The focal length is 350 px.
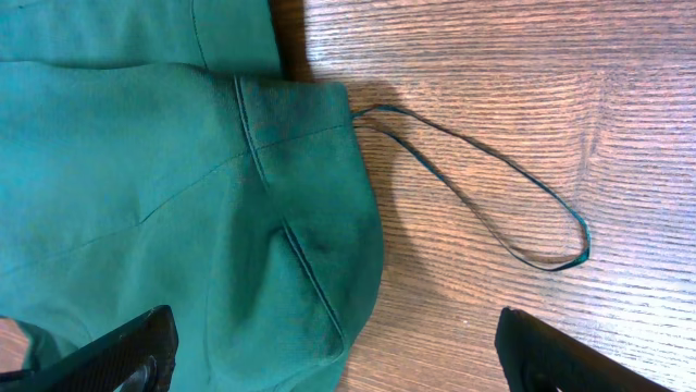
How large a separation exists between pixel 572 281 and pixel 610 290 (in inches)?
0.54

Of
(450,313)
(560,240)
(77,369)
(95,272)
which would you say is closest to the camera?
(77,369)

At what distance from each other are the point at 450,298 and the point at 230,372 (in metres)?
0.11

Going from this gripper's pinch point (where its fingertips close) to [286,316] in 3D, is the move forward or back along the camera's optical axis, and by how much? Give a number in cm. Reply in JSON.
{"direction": "forward", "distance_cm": 5.6}

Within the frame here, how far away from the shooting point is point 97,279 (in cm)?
22.7

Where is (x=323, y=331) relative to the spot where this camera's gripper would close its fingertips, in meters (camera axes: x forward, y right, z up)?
(0.052, -0.009, -0.022)

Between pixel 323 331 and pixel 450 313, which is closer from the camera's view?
pixel 323 331

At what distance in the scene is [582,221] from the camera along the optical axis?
0.456ft

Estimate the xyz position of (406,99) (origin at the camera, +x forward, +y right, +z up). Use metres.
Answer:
(0.150, 0.026, 0.040)

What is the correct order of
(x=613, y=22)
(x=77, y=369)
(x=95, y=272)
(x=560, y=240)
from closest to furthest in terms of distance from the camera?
(x=77, y=369) < (x=613, y=22) < (x=560, y=240) < (x=95, y=272)

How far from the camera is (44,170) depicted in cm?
23.1

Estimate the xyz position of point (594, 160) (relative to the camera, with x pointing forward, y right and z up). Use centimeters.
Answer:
(13.1, 9.4, 1.3)

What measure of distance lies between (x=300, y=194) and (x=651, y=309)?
0.15 m

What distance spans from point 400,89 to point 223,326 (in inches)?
5.11

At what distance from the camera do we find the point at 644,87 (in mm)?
119

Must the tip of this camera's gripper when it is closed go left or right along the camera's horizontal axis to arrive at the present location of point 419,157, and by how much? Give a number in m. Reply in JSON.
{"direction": "right", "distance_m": 0.033}

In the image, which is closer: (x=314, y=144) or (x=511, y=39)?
(x=511, y=39)

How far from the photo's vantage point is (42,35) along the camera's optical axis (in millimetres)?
216

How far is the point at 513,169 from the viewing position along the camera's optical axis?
0.14 metres

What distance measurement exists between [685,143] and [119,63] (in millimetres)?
263

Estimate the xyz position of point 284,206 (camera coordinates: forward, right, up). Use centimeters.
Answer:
(15.6, -2.7, -0.5)

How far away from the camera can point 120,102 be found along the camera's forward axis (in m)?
0.20

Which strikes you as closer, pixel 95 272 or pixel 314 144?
pixel 314 144

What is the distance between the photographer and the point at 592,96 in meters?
0.12

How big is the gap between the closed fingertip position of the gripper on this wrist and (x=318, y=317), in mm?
56

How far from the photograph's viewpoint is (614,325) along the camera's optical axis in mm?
147

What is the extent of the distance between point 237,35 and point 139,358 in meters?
0.14
